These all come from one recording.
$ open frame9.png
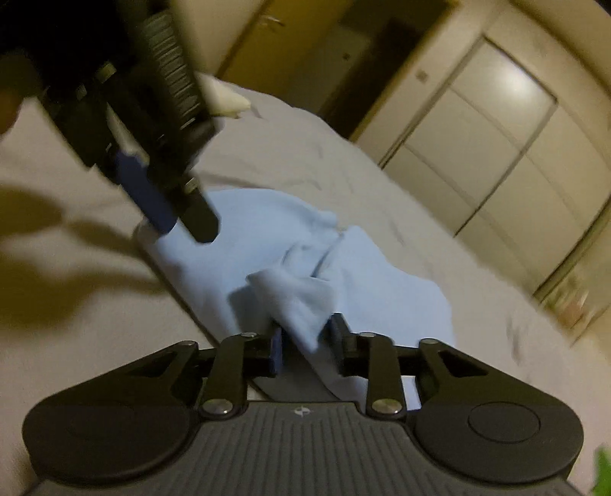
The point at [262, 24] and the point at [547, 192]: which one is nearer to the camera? The point at [262, 24]
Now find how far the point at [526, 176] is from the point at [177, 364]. 2.28 meters
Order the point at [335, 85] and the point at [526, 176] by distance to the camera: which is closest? The point at [526, 176]
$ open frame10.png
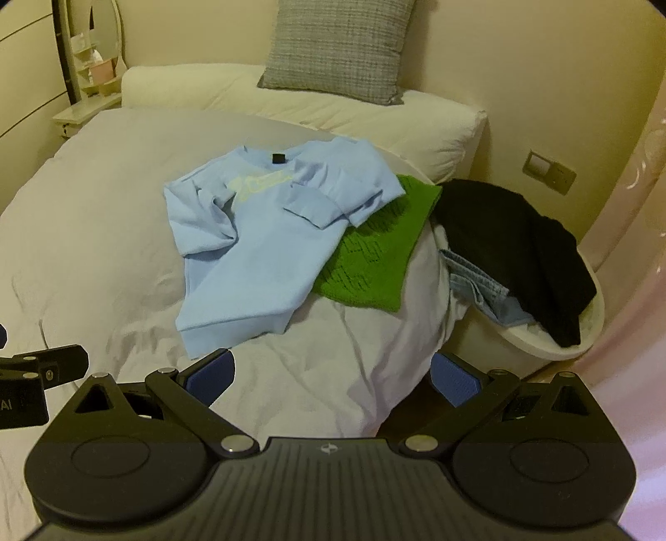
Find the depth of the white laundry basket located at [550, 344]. 0.54 meters
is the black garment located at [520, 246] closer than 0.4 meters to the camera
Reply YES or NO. NO
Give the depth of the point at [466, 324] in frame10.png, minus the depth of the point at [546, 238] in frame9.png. -0.96 meters
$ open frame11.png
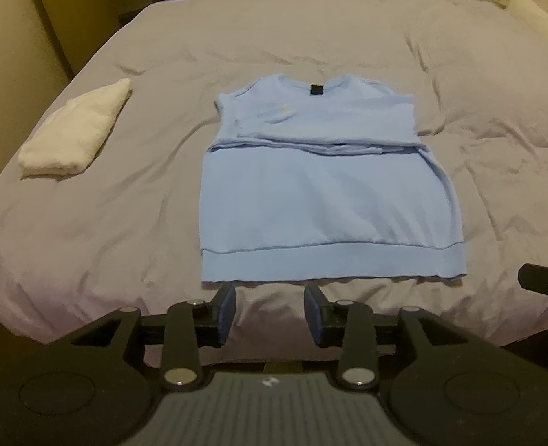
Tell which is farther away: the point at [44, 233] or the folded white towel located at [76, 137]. The folded white towel located at [76, 137]
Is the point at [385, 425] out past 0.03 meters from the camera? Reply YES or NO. YES
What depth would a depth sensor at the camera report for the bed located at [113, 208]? 0.50 meters
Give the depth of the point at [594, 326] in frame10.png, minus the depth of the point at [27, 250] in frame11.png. 0.14 meters
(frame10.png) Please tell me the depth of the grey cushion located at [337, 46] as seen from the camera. 0.60 meters
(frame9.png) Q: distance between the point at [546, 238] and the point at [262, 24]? 2.45 meters
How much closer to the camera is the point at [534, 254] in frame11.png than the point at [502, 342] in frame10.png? 0.20 meters
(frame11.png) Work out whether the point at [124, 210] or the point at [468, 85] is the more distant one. The point at [468, 85]
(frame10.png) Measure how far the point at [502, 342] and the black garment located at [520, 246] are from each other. 0.22 meters
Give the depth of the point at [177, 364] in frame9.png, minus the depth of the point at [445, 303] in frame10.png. -0.54 meters
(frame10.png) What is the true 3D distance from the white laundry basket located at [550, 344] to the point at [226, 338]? 0.63 meters
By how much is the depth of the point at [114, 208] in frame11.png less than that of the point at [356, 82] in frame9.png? 2.05 meters
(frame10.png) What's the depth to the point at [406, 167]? 0.68 meters
